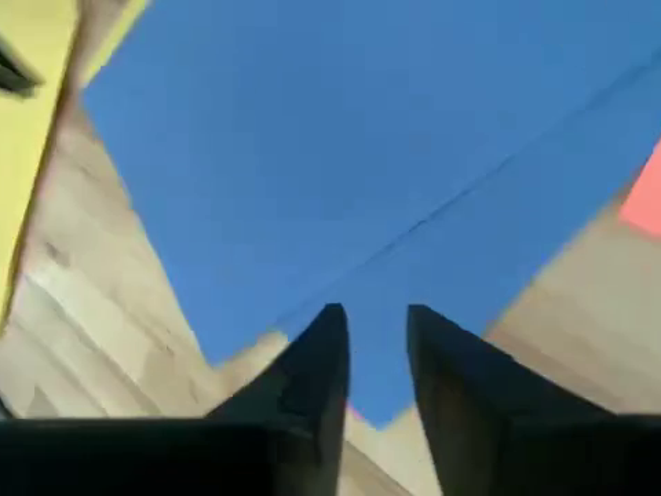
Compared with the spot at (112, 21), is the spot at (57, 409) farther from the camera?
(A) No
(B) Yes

B

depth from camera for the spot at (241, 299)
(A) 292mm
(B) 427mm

A

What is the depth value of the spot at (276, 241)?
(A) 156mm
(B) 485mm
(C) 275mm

C

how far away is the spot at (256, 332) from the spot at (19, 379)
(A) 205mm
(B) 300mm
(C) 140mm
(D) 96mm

B

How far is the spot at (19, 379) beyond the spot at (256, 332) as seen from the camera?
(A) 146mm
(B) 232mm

A

